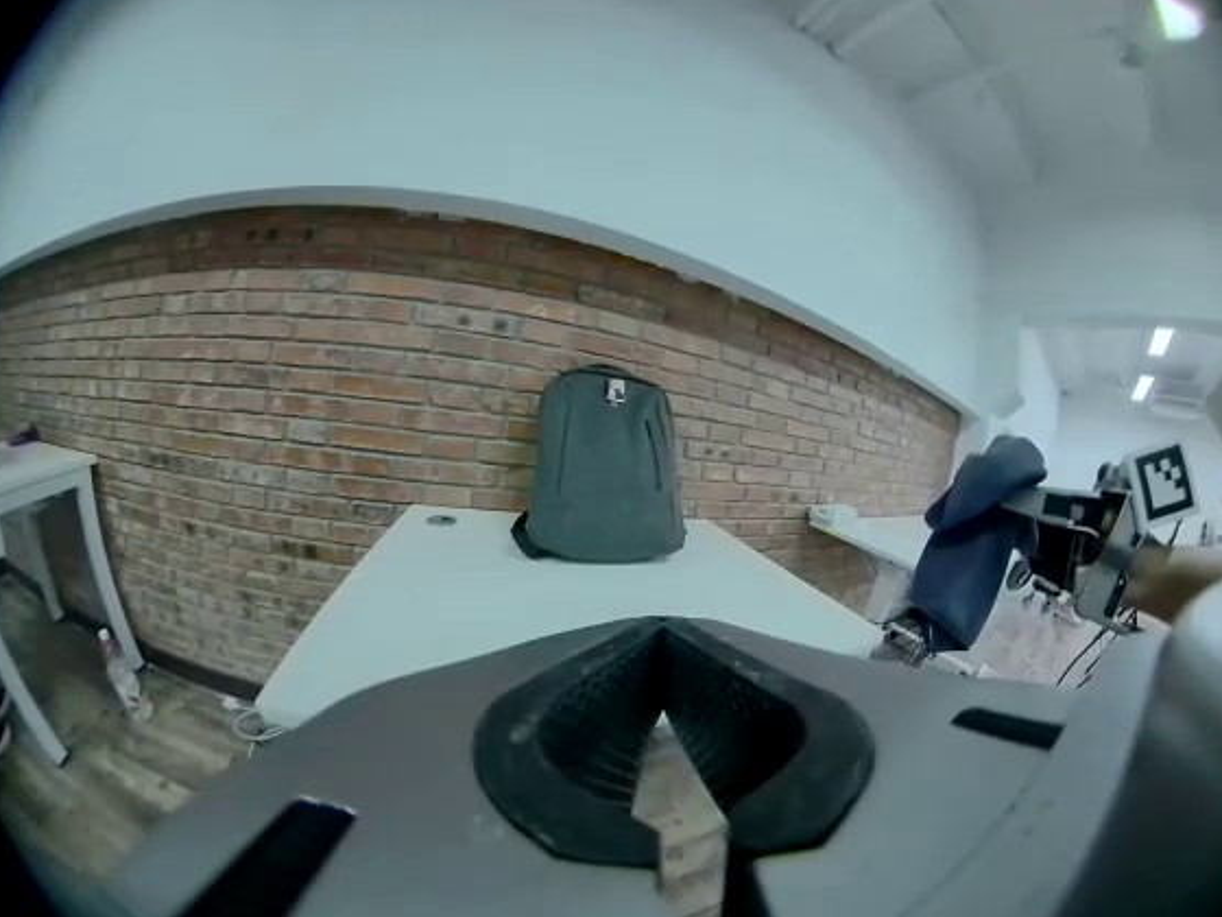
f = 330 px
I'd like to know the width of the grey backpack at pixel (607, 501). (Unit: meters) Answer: 0.267 meters wide.
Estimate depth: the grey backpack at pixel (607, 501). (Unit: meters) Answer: I'd say 0.567 meters.
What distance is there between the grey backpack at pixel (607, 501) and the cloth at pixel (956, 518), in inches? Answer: About 19.3 inches, straight-line.
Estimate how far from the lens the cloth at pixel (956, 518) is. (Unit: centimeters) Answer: Close to 24.6 centimeters.
